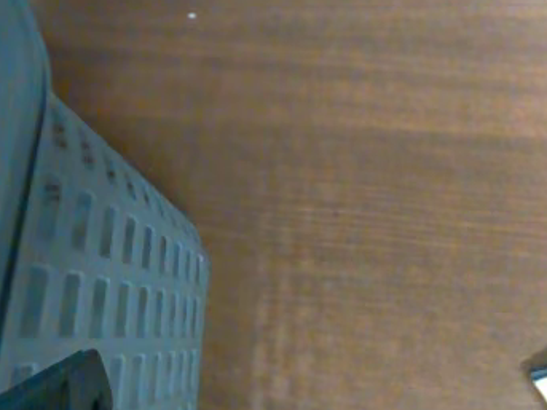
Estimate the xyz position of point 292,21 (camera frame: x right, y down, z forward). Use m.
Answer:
(0.019, -0.176, 0.497)

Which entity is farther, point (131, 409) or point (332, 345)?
point (332, 345)

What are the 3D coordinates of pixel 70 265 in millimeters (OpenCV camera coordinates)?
(-85, 26, 242)

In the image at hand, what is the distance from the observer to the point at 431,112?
0.437 meters

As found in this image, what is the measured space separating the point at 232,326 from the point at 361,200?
0.487 feet

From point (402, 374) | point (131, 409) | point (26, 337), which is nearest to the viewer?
point (26, 337)

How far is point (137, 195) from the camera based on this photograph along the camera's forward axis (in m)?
0.315

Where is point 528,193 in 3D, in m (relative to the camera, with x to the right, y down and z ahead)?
(0.209, -0.009, 0.396)

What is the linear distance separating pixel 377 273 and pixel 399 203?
0.202ft

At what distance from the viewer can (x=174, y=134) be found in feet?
1.638

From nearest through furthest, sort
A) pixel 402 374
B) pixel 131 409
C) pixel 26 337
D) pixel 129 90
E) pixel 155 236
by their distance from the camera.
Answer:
pixel 26 337 < pixel 131 409 < pixel 155 236 < pixel 402 374 < pixel 129 90

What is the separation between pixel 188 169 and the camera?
1.595 feet

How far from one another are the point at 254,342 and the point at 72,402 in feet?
1.136

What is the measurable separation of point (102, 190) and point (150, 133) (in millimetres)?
244

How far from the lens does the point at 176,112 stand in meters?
0.505

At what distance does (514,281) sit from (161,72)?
375 millimetres

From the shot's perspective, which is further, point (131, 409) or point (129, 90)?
point (129, 90)

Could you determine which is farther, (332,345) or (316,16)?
(316,16)

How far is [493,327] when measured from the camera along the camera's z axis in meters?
0.380

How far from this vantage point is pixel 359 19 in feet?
1.570

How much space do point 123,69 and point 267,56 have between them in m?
0.144

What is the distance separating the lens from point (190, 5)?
533mm

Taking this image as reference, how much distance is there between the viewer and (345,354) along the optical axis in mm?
407
